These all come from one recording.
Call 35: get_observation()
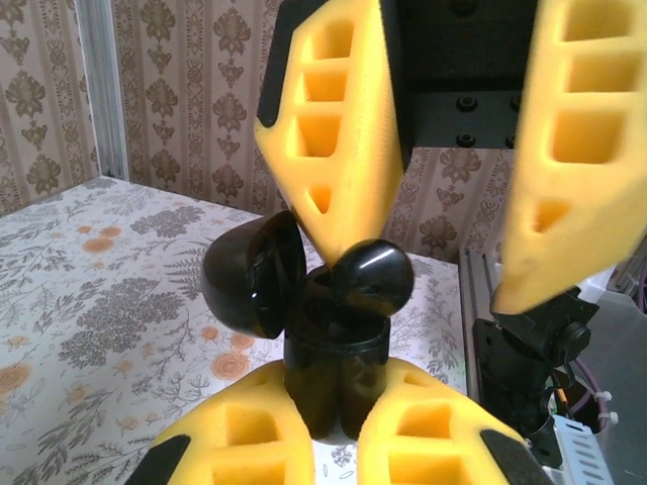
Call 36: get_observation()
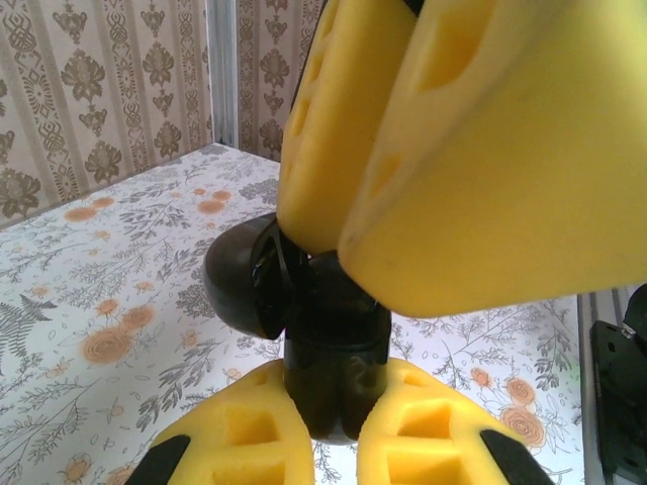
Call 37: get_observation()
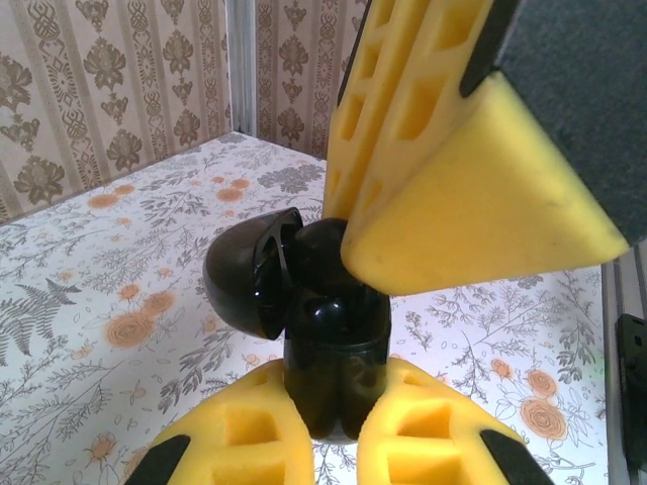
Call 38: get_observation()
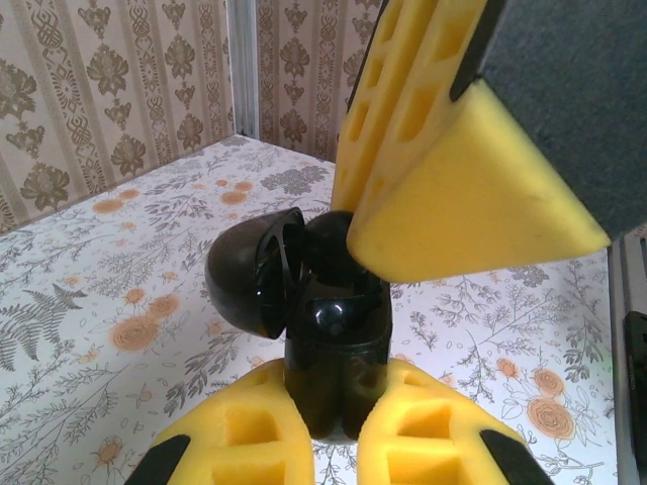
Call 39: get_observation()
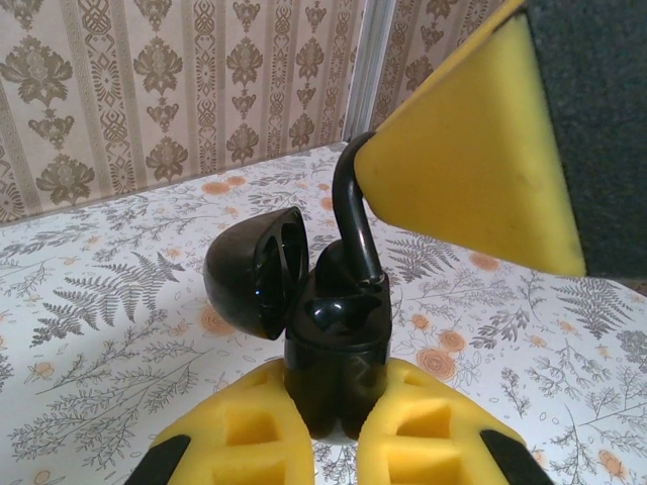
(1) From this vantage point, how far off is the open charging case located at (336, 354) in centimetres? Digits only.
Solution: 6.6
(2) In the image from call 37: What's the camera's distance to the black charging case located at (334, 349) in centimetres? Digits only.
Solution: 6.6
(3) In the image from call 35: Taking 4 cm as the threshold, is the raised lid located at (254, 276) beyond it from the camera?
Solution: yes
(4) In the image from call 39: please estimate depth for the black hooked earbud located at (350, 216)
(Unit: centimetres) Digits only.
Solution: 8.0
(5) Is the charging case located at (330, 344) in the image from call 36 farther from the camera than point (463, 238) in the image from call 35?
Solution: no
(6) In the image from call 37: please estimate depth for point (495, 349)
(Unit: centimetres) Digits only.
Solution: 41.3
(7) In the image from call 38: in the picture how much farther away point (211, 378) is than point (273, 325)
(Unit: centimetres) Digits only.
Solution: 27.5
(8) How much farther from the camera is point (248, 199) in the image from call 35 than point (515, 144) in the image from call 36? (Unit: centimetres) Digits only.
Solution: 76.8
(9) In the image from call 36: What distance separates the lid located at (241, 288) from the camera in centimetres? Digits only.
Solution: 6.8
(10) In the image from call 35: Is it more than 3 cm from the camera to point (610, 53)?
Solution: yes
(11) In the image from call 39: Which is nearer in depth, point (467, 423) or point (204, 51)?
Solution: point (467, 423)
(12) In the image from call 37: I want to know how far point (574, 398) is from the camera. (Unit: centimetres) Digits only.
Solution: 37.2
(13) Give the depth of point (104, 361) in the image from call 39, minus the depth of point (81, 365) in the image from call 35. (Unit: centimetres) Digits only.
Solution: -5.2
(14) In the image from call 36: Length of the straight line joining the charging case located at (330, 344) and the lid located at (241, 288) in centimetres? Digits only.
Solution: 1.8
